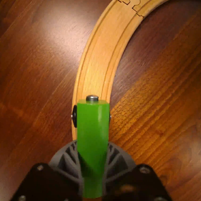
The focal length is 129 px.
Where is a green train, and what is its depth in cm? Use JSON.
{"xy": [92, 132], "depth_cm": 10.3}
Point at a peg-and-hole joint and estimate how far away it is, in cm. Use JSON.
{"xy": [131, 4], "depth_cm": 12.9}
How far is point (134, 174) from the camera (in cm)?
7.2
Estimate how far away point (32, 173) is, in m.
0.072
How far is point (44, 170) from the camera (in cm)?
7.5
